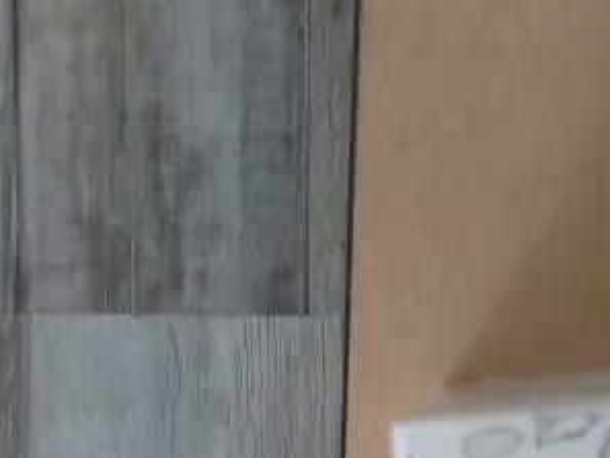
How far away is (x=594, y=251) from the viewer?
287 millimetres

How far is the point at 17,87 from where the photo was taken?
0.381 m

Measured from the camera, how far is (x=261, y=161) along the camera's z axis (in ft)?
1.223

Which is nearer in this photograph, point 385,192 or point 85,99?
point 385,192

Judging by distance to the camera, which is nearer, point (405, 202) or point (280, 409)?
point (405, 202)

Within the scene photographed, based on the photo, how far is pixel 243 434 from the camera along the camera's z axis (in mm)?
364

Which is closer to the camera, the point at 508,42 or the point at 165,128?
the point at 508,42

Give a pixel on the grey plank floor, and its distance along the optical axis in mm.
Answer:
(31, 346), 372 mm

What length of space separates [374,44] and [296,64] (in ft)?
0.260

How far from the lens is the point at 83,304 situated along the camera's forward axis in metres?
0.372

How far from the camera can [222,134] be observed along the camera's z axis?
0.374 m

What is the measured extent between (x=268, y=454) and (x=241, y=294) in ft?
0.158

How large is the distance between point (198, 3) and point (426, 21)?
4.07 inches

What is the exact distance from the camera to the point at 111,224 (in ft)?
1.228

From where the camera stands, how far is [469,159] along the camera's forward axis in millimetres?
293

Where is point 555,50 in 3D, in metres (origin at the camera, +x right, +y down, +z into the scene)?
(0.059, -0.042, 0.293)

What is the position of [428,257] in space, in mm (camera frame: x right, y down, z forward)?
(29, 7, 291)

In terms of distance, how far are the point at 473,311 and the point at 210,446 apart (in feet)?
0.365
